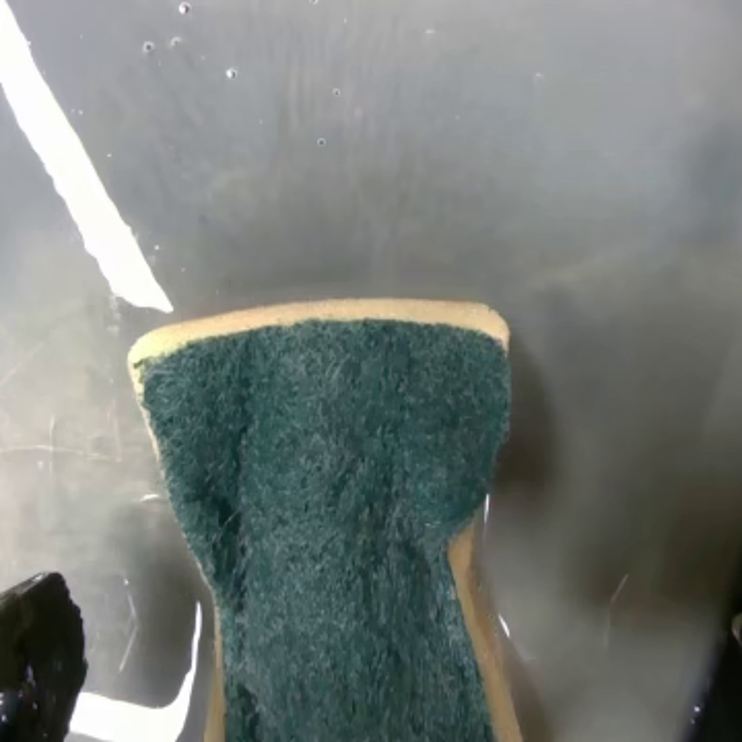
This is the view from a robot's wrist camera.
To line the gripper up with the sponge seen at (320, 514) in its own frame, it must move 1.7 cm up.
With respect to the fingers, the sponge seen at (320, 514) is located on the left.
